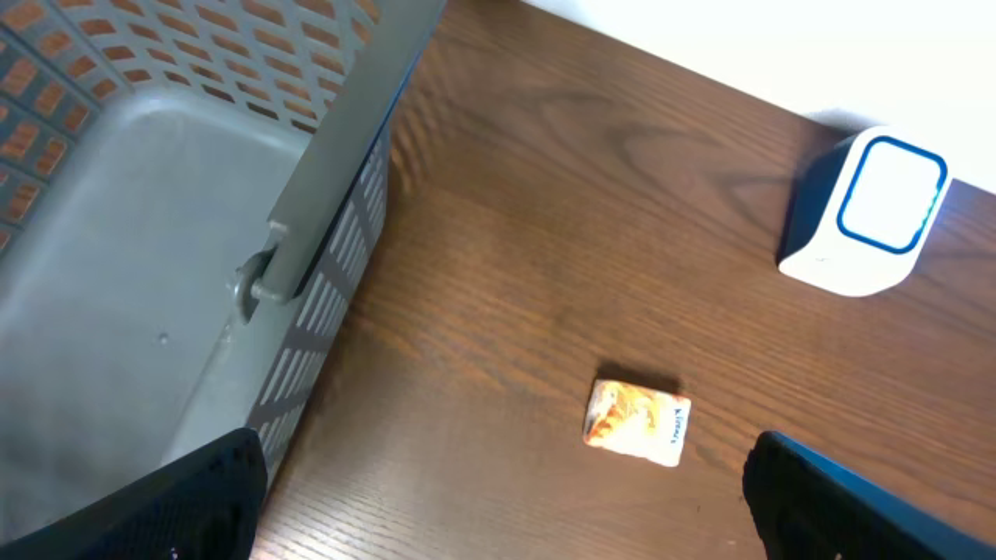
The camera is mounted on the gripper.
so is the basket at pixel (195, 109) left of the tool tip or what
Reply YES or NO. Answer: YES
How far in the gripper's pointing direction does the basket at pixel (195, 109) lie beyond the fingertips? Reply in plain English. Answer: About 36 cm along the axis.
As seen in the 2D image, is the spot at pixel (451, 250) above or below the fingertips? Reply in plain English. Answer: In the 2D image, the spot at pixel (451, 250) is above the fingertips.
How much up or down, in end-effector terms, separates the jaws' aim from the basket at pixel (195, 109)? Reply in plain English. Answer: I'd say 2 cm up.
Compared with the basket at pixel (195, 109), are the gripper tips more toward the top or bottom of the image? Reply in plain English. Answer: The gripper tips are nearer the bottom of the image than the basket at pixel (195, 109).
